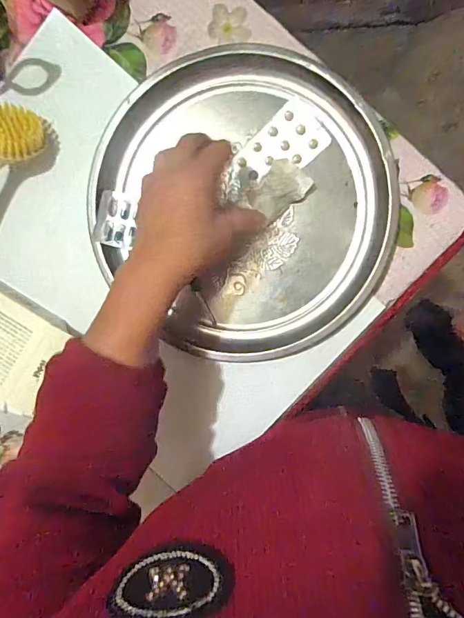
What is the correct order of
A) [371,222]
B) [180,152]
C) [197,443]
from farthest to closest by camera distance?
1. [197,443]
2. [371,222]
3. [180,152]

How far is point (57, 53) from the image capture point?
42.7cm

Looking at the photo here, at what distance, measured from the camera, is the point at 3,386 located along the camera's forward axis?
43.6 centimetres

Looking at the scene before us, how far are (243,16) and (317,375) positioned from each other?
1.200 ft

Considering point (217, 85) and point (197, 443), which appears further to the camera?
point (197, 443)

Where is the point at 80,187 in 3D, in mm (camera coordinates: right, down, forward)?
(-154, -123, 429)

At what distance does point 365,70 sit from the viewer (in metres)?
1.075

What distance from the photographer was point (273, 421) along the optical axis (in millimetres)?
446

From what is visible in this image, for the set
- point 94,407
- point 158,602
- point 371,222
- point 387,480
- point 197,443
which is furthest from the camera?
point 197,443

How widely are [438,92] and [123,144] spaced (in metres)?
0.990

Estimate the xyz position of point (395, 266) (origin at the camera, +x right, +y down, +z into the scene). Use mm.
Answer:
(166, -43, 428)

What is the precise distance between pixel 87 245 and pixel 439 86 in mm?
1048

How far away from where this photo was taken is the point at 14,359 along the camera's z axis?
1.421 feet

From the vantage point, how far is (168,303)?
319mm

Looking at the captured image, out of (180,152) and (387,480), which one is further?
(180,152)

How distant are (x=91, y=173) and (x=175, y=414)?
264 millimetres

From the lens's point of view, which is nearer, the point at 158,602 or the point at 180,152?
the point at 158,602

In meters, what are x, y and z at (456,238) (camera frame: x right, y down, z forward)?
(0.221, -0.070, 0.418)

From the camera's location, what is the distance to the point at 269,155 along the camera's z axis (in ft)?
1.371

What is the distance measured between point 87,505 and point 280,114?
1.216ft

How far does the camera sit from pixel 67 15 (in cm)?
42.2

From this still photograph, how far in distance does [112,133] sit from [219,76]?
11.8 centimetres

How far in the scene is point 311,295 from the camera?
43.0cm
